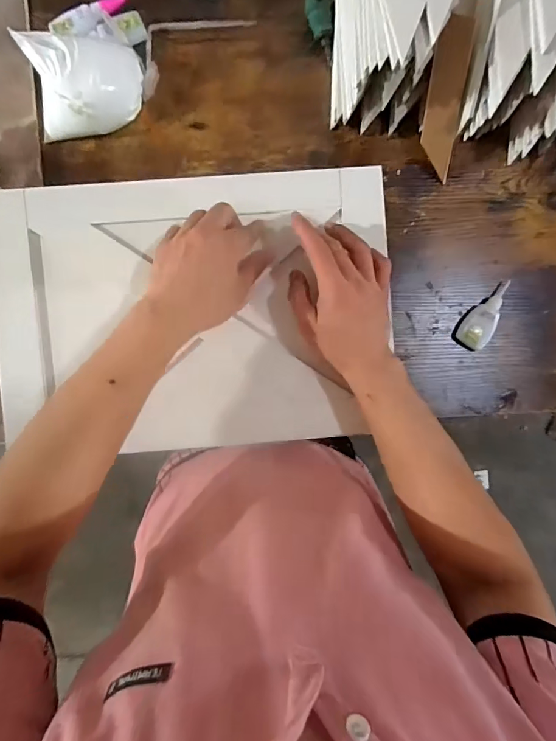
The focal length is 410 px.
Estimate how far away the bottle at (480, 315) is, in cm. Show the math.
Edges: (507, 280), (464, 348)
True size ≈ 10.9 cm
Apparent size = sqrt((507 - 464)^2 + (348 - 280)^2) = 80 px
Depth = focal length * true size / apparent size = 410 * 10.9 / 80 = 55.9 cm
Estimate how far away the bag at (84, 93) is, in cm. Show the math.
Edges: (9, 29), (138, 114)
True size ≈ 18.9 cm
Apparent size = sqrt((138 - 9)^2 + (114 - 29)^2) = 154 px
Depth = focal length * true size / apparent size = 410 * 18.9 / 154 = 50.3 cm
